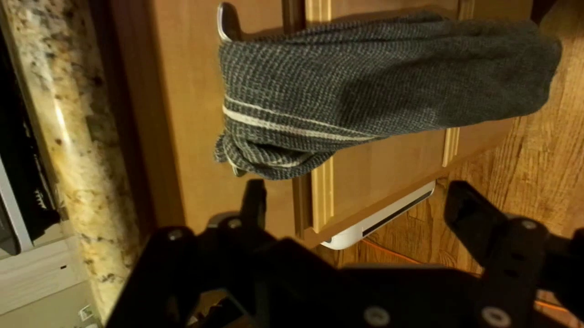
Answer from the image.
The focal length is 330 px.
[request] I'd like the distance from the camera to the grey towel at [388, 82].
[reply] 28 cm
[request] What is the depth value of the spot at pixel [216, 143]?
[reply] 26 cm
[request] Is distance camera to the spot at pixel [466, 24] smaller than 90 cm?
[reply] Yes
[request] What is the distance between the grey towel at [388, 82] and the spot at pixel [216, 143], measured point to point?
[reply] 15 cm
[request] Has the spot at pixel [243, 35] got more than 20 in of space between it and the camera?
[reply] No
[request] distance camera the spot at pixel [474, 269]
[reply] 104 cm
